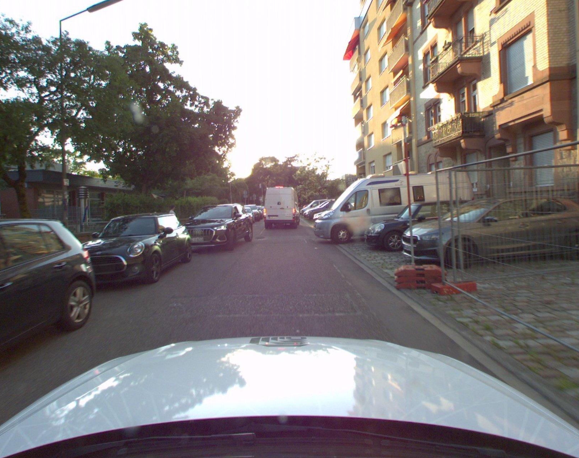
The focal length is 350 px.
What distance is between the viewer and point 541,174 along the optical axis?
1262 cm

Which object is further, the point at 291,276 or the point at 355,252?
the point at 355,252

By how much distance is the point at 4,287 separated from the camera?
331 cm

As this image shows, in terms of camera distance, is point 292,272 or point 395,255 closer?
point 292,272

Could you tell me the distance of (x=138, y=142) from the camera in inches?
740

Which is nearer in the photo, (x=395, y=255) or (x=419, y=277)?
(x=419, y=277)

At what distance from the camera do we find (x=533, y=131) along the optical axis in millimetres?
12607

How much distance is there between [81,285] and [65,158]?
8.25 m

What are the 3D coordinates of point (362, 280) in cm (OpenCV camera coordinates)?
(136, 95, 675)

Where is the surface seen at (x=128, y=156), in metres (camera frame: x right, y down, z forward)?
(-11.36, -5.02, 23.65)

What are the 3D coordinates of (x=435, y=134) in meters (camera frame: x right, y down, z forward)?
(7.49, -4.83, 18.00)

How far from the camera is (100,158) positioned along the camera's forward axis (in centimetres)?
2042

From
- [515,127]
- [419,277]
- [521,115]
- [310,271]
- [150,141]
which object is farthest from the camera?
[150,141]

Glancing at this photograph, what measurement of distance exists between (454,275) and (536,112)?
27.3 ft

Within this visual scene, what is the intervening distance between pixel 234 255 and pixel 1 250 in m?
7.22

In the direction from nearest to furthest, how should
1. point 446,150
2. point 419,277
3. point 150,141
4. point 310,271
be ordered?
point 419,277
point 310,271
point 446,150
point 150,141

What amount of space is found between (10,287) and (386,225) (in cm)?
918

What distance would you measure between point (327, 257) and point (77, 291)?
20.8 ft

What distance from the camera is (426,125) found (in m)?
21.4

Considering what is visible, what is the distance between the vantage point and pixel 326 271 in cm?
770

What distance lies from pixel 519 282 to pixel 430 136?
56.2ft

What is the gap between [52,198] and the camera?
2200 cm

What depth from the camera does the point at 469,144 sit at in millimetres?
15448
